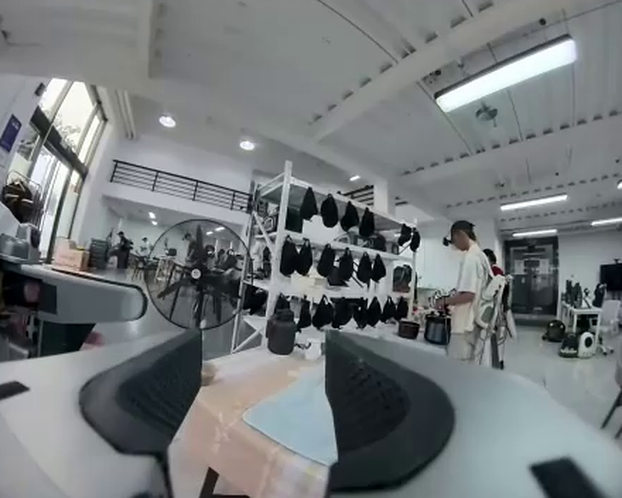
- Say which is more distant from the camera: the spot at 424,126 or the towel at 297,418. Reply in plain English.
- The spot at 424,126 is further away.
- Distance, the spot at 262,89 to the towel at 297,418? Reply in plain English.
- Estimated: 2.51 m.
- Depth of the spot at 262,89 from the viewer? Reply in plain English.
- Around 1.80 m.
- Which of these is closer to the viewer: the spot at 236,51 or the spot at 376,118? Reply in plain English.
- Going with the spot at 236,51.
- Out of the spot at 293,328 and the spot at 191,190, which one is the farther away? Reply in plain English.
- Farther: the spot at 191,190
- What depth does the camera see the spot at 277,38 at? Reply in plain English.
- Maybe 1.23 m.
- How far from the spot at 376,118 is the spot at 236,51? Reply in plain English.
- Roughly 1.68 m.
